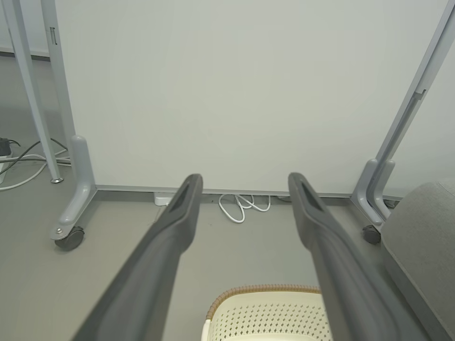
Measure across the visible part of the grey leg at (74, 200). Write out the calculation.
Real size ~ 24.4 cm
Edges: (67, 235), (87, 147)
Apparent size = sqrt((87 - 67)**2 + (235 - 147)**2) = 90 px
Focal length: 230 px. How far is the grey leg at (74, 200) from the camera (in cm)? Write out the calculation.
Distance = focal length * real size / apparent size = 230 * 24.4 / 90 = 62.4 cm
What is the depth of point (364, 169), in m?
0.856
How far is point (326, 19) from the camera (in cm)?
57.7
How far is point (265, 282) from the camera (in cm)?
61.1
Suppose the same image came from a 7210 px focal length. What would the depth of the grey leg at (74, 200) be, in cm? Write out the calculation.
Distance = focal length * real size / apparent size = 7210 * 24.4 / 90 = 1954.7 cm
